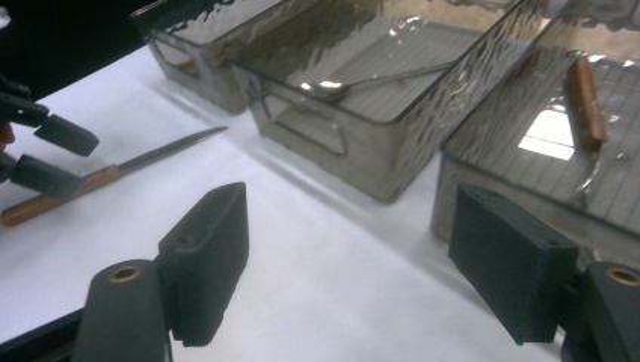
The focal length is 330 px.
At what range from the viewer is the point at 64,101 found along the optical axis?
1.329ft

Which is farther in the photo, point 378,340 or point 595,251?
point 378,340

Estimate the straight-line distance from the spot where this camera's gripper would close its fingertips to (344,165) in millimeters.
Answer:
124

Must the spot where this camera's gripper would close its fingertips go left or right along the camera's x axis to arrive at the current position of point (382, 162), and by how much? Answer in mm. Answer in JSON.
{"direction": "right", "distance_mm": 30}

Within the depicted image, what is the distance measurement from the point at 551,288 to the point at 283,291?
0.16 meters

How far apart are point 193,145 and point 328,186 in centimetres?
14.4

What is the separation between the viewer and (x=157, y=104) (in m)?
0.37

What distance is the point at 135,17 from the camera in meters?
0.35

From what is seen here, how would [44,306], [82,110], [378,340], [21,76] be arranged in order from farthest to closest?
1. [21,76]
2. [82,110]
3. [44,306]
4. [378,340]

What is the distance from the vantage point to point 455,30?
37.3cm

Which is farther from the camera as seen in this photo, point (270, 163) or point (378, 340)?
point (270, 163)

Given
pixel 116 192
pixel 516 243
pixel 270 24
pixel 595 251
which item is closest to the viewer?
pixel 516 243

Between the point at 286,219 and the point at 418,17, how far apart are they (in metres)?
0.31

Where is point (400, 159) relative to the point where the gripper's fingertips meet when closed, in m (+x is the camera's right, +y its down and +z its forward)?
(0.043, -0.020, 0.095)

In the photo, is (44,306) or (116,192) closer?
(44,306)

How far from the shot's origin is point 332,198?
24.7cm

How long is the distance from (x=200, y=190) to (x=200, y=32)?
0.817ft

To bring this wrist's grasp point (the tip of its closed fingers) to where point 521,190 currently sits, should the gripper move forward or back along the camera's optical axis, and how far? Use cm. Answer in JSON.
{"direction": "forward", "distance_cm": 2.5}

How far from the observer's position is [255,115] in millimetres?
285

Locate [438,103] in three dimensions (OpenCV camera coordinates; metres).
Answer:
(0.076, -0.050, 0.210)

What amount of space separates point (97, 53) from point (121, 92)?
0.421 ft

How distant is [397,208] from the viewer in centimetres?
23.2

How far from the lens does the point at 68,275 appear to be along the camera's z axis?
0.24 meters

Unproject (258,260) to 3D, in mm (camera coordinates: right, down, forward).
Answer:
(-41, 54, 223)

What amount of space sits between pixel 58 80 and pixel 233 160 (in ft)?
1.17

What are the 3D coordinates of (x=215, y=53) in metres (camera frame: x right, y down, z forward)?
(-0.091, -0.111, 0.285)

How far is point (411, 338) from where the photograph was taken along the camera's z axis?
7.00 inches
